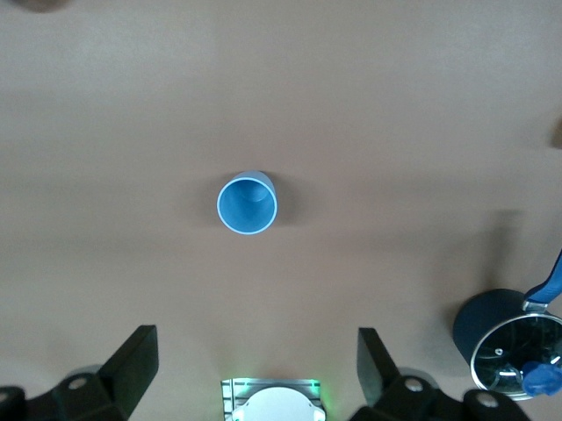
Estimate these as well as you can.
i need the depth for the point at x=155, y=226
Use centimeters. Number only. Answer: 57.1
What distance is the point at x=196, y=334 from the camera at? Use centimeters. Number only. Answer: 64.1
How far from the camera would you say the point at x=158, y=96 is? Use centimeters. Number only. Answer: 50.2
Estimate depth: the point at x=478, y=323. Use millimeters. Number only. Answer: 562
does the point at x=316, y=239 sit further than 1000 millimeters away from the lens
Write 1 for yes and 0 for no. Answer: 0
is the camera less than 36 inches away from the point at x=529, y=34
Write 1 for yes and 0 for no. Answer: 1
